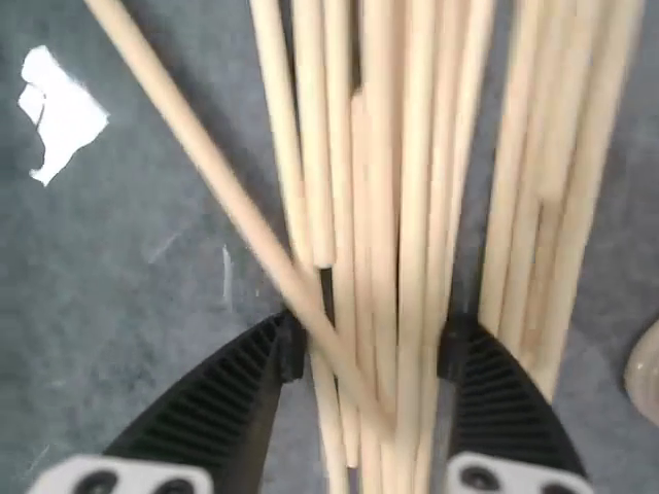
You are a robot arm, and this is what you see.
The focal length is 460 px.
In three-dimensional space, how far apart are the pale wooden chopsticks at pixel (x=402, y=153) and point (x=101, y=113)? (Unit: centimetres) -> About 6.6 centimetres, straight-line.
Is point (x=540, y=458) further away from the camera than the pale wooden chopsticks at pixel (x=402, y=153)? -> no
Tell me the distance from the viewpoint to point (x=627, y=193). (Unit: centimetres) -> The depth is 11.2 centimetres.
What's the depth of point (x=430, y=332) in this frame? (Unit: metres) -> The camera is 0.119 metres from point (x=430, y=332).
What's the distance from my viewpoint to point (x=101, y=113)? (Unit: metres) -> Estimated at 0.101 metres.
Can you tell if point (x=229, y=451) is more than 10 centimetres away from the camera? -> no
